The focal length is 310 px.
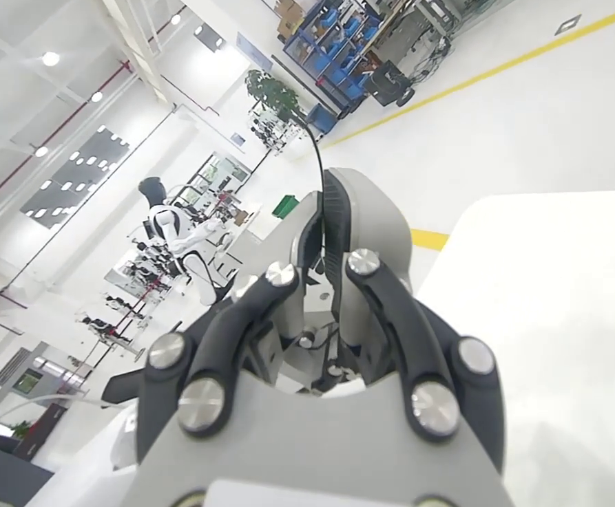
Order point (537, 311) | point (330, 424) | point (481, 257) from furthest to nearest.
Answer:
point (481, 257) > point (537, 311) > point (330, 424)

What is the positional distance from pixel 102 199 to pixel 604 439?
774.1cm

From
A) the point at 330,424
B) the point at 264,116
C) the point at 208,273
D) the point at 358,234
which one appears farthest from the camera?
the point at 264,116

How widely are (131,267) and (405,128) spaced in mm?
5968

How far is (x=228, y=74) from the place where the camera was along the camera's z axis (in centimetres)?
634.0

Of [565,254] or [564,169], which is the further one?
[564,169]

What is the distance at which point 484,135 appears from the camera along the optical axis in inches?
67.59

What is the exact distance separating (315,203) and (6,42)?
6.397 meters

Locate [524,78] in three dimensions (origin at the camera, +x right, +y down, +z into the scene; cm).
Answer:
(136.2, -109.1, 166.9)

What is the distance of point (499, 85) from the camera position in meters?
1.846

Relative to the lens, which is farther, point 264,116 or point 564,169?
point 264,116

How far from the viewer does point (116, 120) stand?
6365 millimetres

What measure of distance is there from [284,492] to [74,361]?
27.098 feet

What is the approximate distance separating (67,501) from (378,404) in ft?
0.951

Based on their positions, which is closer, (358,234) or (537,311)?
(358,234)

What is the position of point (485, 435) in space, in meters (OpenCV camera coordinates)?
(0.034, 0.034, 0.066)

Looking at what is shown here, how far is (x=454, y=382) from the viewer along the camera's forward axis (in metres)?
0.073

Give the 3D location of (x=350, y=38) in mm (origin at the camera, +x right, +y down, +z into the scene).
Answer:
(650, -3295, 4081)

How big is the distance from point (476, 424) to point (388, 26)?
435.3 centimetres

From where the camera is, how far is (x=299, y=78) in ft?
15.127

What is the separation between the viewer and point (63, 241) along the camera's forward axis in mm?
6407

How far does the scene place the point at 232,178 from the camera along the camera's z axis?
21.920 ft

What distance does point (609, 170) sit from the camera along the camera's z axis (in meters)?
1.034
